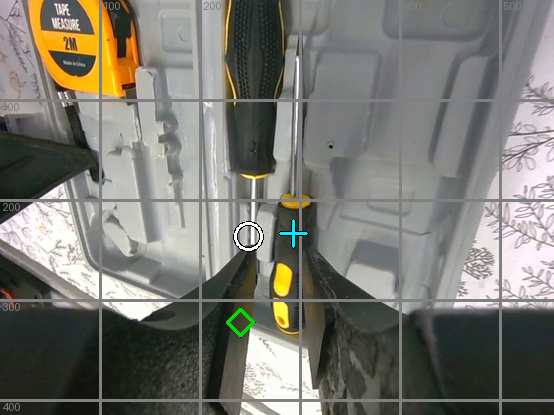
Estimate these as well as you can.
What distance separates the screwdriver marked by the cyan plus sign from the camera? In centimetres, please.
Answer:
about 17 centimeters
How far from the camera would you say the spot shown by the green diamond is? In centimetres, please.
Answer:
about 10 centimeters
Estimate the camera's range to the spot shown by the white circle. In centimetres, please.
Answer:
about 19 centimeters
